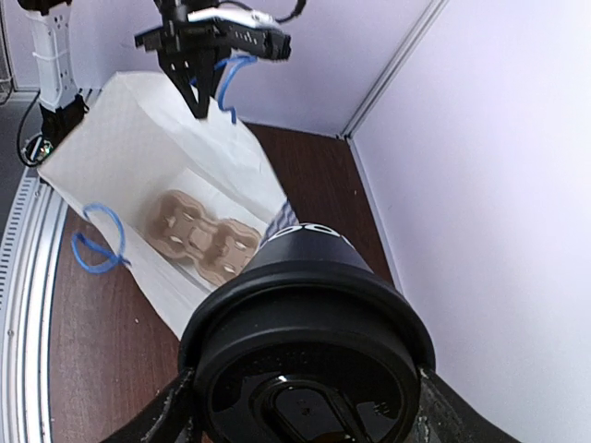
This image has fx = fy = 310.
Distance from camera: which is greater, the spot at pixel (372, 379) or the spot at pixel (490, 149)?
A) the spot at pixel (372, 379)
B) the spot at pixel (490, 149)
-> B
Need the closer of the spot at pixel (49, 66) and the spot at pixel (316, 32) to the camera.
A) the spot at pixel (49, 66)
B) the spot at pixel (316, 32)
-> A
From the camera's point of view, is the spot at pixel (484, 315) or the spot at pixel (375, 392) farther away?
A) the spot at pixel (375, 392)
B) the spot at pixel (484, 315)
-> B
